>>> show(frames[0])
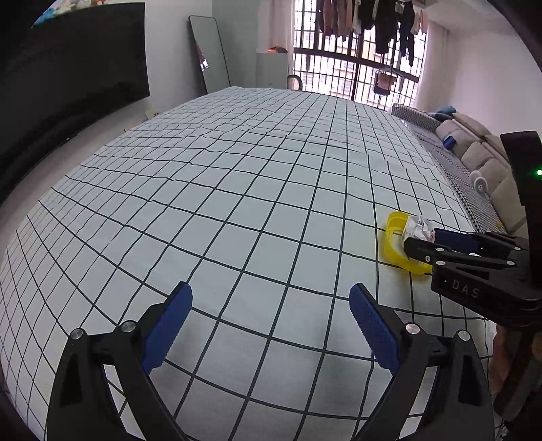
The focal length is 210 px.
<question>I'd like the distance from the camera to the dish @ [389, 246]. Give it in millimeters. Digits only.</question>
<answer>172</answer>
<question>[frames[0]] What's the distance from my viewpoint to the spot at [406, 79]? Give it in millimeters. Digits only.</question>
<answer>2372</answer>
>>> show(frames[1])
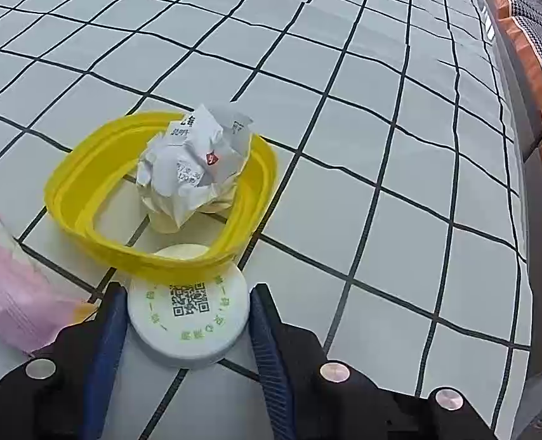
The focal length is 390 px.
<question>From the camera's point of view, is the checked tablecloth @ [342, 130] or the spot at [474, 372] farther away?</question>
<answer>checked tablecloth @ [342, 130]</answer>
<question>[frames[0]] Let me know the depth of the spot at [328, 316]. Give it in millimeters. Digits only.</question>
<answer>141</answer>
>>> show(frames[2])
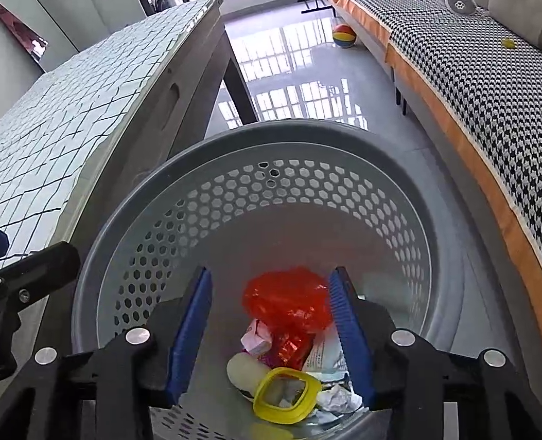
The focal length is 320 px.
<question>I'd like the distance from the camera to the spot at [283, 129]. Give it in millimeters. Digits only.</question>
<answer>250</answer>
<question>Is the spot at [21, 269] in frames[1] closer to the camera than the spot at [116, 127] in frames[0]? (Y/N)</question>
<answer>Y</answer>
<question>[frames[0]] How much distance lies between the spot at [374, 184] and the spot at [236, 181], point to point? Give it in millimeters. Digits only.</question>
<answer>194</answer>
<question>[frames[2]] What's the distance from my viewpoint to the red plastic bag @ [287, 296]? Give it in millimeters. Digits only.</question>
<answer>336</answer>
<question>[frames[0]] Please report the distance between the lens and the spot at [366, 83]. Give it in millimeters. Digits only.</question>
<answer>2707</answer>
